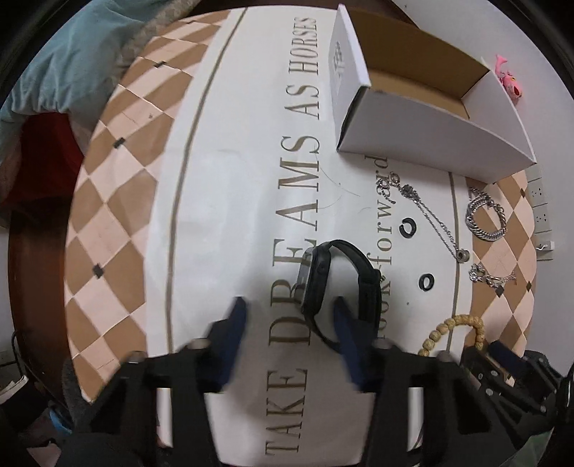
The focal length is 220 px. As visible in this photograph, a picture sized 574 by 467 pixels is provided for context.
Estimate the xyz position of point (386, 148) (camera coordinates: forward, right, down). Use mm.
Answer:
(139, 71, -70)

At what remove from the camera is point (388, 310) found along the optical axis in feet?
0.468

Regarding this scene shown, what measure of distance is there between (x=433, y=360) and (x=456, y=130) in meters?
0.133

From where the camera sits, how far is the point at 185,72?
0.161 m

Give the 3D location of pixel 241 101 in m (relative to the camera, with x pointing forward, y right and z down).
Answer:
(0.157, -0.041, -0.122)

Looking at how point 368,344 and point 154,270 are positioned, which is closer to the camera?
point 368,344

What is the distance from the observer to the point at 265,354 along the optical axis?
13.7 cm

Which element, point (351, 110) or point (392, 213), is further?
point (392, 213)

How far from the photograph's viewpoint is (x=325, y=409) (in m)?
0.134

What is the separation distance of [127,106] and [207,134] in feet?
0.420

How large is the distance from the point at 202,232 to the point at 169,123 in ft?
0.361

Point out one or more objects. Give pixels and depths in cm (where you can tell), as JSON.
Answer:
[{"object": "black watch", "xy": [333, 287], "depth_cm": 14.3}, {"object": "white cardboard box", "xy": [423, 119], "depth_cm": 9.5}, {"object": "thin silver necklace", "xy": [426, 215]}, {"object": "open black ring", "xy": [408, 228]}, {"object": "printed cloth", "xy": [222, 200], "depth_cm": 14.7}, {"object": "closed black ring", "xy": [426, 282]}]

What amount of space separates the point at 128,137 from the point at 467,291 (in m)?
0.344

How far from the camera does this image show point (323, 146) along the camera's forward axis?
154mm

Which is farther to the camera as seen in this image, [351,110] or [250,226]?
[250,226]

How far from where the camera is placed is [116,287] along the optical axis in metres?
0.138

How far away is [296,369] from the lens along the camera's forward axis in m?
0.137

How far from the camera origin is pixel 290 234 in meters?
0.146
